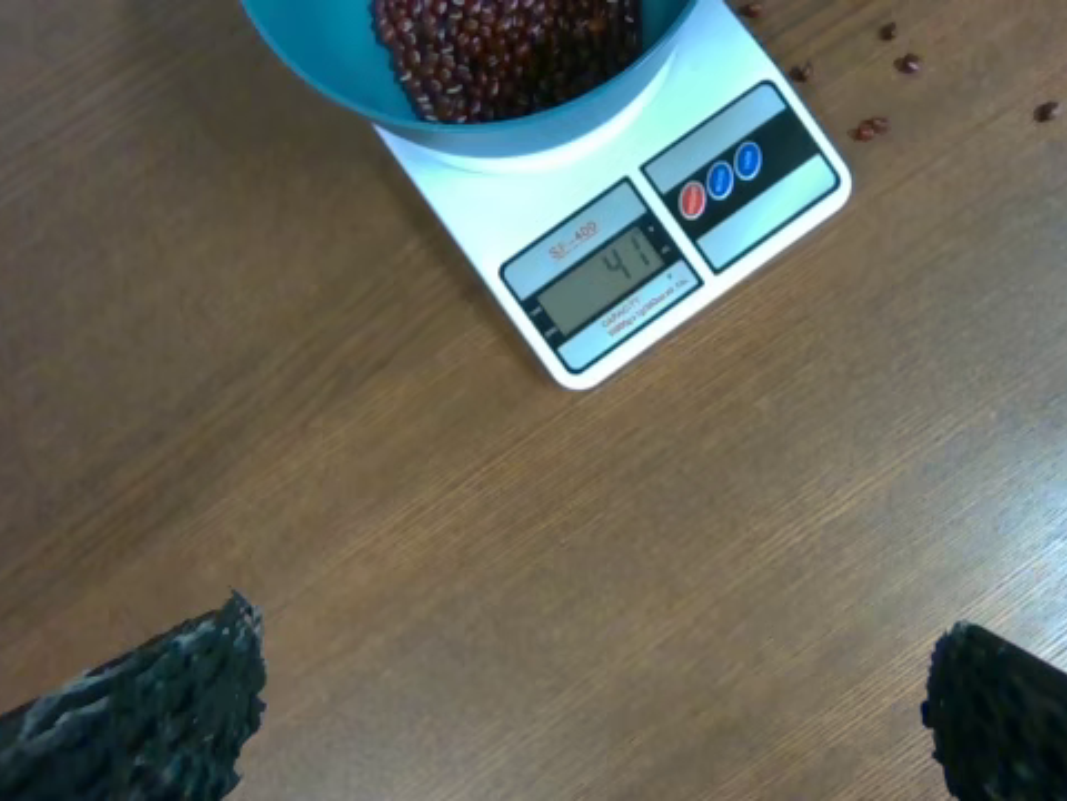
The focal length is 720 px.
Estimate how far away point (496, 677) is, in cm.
30.8
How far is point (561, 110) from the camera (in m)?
0.222
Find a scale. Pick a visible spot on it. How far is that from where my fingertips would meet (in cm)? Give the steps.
Where the fingertips would meet: at (600, 658), depth ~ 9.5 cm
Scale: at (614, 225), depth ~ 30.3 cm
Ahead = object depth - fingertip depth = 30.3 - 9.5 = 20.8 cm
Right of the fingertips ~ 0.4 cm
Down from the fingertips ~ -10.8 cm
Distance = sqrt(ahead**2 + right**2 + down**2) = sqrt(20.8**2 + 0.4**2 + (-10.8)**2) = 23.4 cm
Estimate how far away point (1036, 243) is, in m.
0.316
